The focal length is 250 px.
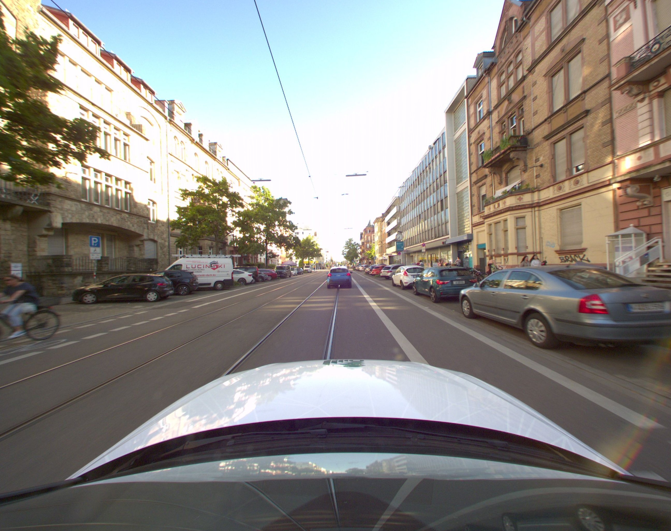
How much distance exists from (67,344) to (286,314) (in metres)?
5.02

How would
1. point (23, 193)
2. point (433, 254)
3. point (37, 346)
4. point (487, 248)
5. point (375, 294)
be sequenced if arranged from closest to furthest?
point (37, 346) < point (375, 294) < point (23, 193) < point (487, 248) < point (433, 254)

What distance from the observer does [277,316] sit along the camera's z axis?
25.3ft

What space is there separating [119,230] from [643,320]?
87.8 feet

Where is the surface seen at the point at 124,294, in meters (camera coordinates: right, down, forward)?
(-10.71, 1.52, 12.45)

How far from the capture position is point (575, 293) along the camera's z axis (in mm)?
3949

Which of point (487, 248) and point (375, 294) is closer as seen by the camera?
point (375, 294)

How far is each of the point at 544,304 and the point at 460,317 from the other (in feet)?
9.59

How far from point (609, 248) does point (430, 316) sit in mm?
10916

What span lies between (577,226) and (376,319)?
13676 millimetres

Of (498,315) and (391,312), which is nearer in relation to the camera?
(498,315)

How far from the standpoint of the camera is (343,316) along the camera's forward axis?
7463 millimetres

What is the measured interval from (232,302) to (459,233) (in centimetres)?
2537

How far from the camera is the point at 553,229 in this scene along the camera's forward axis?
1458 cm

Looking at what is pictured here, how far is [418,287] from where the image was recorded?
40.0 feet

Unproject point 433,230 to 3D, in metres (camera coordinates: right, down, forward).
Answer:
(12.59, -4.50, 33.82)

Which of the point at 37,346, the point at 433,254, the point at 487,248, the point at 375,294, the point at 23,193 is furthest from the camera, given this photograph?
the point at 433,254

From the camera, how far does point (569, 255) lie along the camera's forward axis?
44.5ft

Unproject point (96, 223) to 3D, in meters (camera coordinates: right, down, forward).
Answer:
(-16.66, -2.71, 17.20)

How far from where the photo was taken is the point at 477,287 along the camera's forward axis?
6632 millimetres

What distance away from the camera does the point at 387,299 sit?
438 inches

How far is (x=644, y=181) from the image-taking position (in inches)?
387
